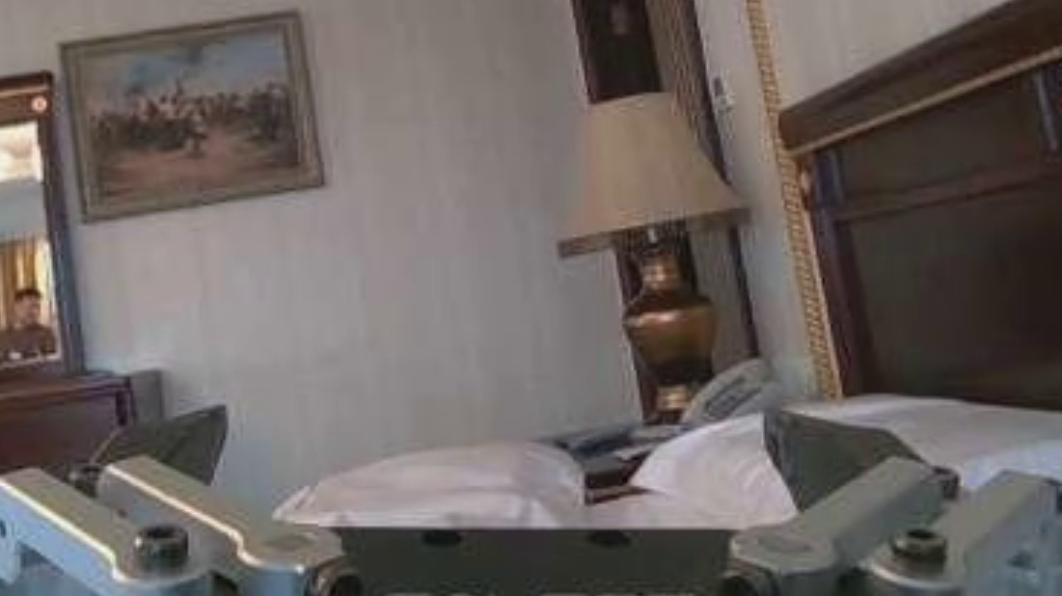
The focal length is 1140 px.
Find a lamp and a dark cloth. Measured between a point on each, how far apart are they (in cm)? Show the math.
Lamp: at (646, 183), depth ≈ 231.5 cm
Dark cloth: at (15, 342), depth ≈ 342.0 cm
Difference in the image plane ≈ 177.6 cm
Depth difference = 342.0 - 231.5 = 110.5 cm
Distance = √(difference in the image plane² + depth difference²) = √(177.6² + 110.5²) = 209.2 cm
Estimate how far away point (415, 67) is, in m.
3.64
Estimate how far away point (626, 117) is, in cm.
239.6
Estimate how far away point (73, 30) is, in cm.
357.0
